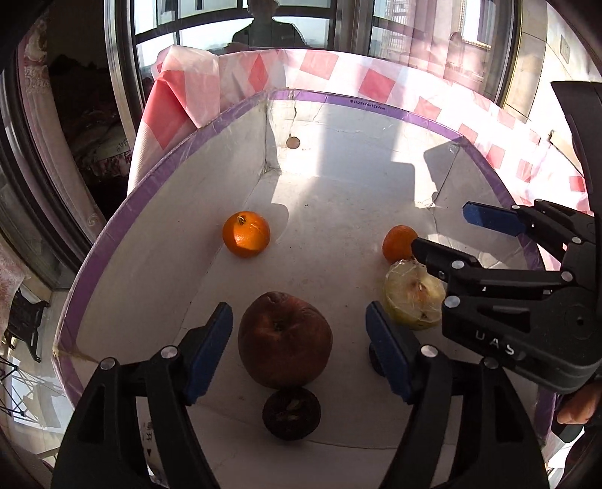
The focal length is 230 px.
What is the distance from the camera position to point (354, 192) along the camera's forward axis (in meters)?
0.29

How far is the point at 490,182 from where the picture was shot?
154 mm

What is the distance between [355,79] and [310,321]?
0.41m

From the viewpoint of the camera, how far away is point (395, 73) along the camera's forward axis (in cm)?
30.6

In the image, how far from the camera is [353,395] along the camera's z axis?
0.490ft

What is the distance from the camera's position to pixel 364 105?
0.22 metres

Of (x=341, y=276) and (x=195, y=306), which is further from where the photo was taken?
(x=341, y=276)

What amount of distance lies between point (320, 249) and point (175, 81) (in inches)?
7.97

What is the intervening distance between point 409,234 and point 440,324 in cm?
9.3

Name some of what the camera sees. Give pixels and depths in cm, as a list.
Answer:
- larger orange [247, 234]: 20.0 cm
- small orange [399, 243]: 20.2 cm
- wrinkled red-brown apple [285, 340]: 12.5 cm
- dark round fruit [292, 414]: 11.9 cm

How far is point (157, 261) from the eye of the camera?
0.14 m

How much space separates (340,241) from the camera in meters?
0.24

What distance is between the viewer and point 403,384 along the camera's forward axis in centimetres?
6.3

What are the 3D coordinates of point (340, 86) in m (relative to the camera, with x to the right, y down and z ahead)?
(0.072, -0.289, 0.339)

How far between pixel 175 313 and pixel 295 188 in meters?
0.20

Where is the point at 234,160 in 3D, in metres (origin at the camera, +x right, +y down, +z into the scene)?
(-0.066, -0.088, 0.217)

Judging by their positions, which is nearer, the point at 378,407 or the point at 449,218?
the point at 378,407

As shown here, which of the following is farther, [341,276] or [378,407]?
[341,276]
